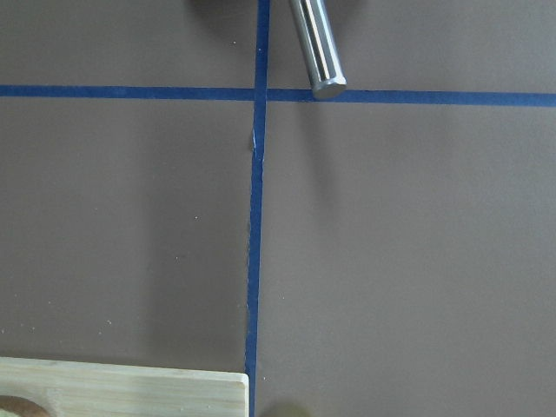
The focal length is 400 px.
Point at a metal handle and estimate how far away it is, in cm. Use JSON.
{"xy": [315, 35], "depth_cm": 21.4}
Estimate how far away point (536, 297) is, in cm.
31.9
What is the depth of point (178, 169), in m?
0.341
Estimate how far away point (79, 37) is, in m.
0.342
